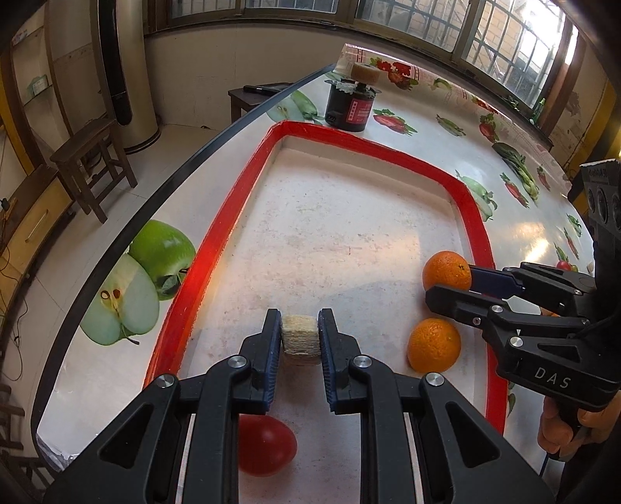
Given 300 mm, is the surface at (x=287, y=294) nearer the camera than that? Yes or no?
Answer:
yes
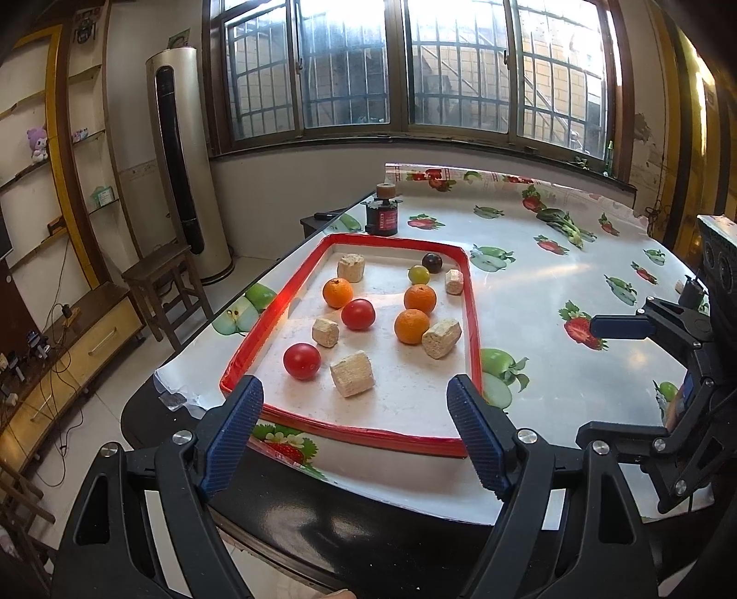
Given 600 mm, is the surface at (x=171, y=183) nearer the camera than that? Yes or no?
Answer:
no
